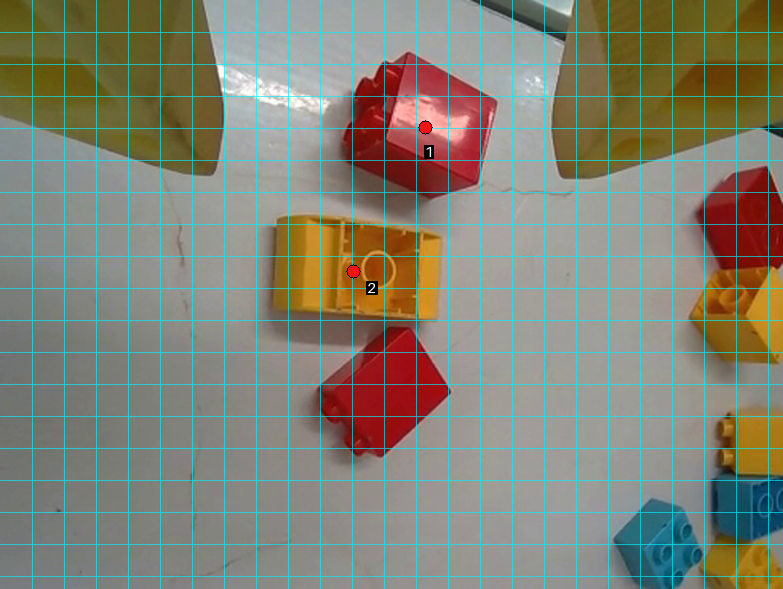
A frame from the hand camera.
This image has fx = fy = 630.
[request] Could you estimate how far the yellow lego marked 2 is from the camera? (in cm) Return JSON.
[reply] {"result_cm": 21.5}
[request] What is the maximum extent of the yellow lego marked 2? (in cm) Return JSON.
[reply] {"result_cm": 5.9}
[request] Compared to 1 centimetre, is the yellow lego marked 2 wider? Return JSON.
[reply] {"result": true}
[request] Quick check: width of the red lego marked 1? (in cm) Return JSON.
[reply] {"result_cm": 5.0}
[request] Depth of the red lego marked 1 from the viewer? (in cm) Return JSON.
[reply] {"result_cm": 20.9}
